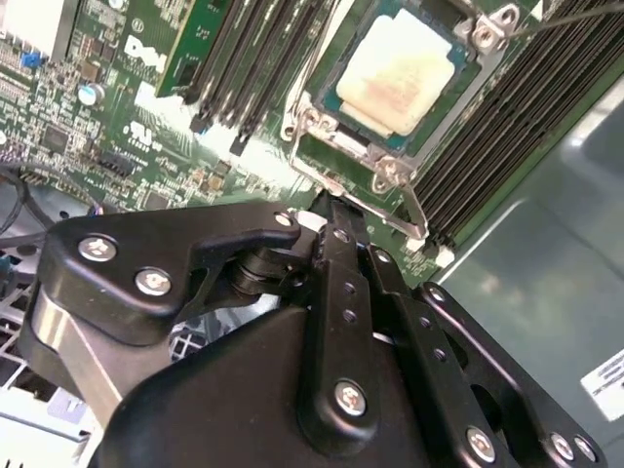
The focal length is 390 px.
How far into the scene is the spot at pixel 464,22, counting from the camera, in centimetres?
The camera is 16.6cm from the spot at pixel 464,22.

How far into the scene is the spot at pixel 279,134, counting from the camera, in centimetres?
The camera is 19.5cm from the spot at pixel 279,134.

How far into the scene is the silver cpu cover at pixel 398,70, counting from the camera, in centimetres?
The camera is 17.1cm from the silver cpu cover at pixel 398,70.

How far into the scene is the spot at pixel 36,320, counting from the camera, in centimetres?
The camera is 7.2cm from the spot at pixel 36,320.

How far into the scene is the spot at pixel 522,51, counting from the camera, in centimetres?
The camera is 17.3cm from the spot at pixel 522,51.

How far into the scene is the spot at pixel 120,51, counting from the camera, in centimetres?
The camera is 17.7cm from the spot at pixel 120,51.

